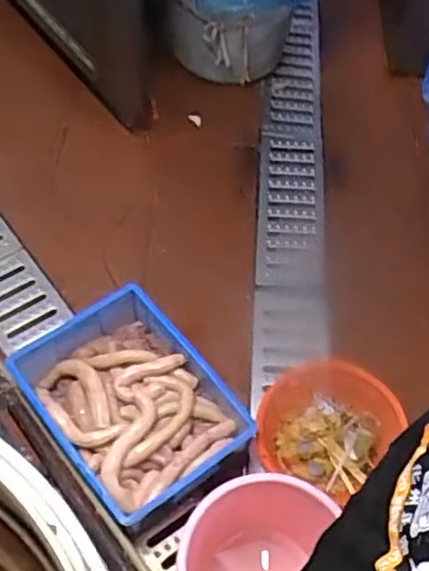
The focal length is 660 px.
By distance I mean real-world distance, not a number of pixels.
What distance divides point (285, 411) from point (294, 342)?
9.90 inches

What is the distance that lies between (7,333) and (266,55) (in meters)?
1.486

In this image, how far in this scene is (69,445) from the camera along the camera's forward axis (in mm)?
1399

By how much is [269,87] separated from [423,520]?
235.3 cm

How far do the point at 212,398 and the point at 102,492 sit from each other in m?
0.360

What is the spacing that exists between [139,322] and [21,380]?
307 mm

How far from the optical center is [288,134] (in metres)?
2.343

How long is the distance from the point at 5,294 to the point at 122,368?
483 millimetres

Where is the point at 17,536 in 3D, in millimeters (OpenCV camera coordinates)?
(-178, 226, 584)

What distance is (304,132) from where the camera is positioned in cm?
237.1

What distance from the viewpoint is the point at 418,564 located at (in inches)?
13.16

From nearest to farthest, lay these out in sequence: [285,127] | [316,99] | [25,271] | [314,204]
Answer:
1. [25,271]
2. [314,204]
3. [285,127]
4. [316,99]

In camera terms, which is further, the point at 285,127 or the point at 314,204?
the point at 285,127

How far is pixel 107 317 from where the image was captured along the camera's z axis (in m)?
1.601

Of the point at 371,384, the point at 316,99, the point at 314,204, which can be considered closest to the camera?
the point at 371,384

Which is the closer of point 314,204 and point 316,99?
point 314,204

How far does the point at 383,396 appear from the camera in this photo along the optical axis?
1.583 meters

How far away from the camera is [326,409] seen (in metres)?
1.561

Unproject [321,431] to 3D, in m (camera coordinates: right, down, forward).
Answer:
(0.253, 0.345, 1.529)

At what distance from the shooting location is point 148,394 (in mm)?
1506

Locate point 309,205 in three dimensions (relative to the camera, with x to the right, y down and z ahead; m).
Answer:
(0.300, -0.251, 2.082)

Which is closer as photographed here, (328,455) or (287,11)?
(328,455)

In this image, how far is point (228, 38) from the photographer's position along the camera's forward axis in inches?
93.66
